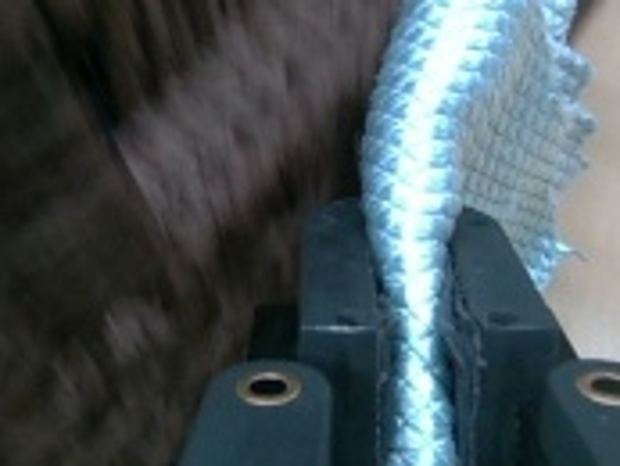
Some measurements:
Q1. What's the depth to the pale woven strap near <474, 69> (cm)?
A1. 10.4 centimeters

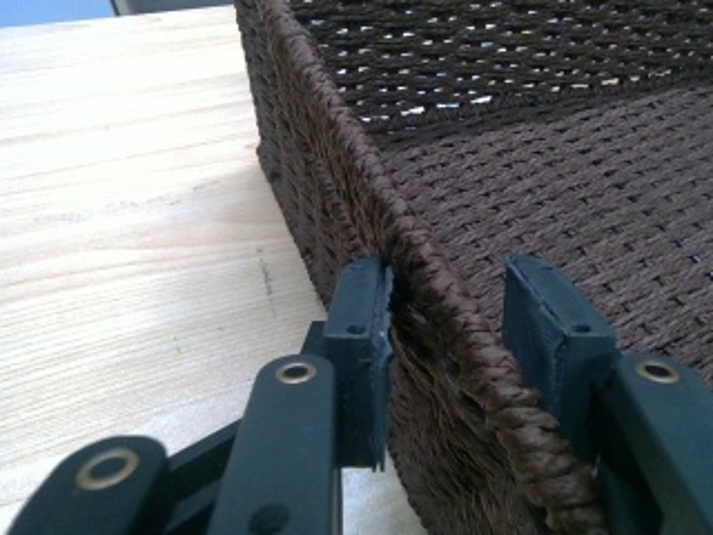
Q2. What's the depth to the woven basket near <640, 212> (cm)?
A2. 23.8 centimeters

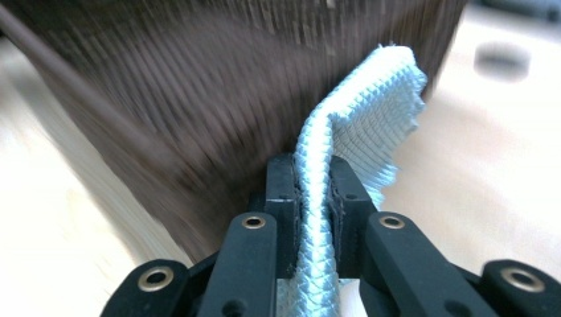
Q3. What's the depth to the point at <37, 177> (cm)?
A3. 25.2 centimeters

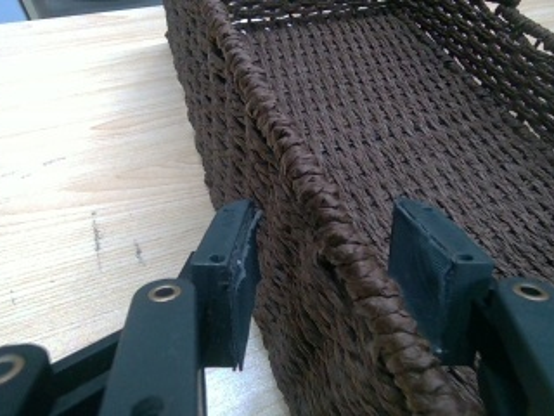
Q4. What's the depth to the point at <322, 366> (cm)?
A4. 9.4 centimeters

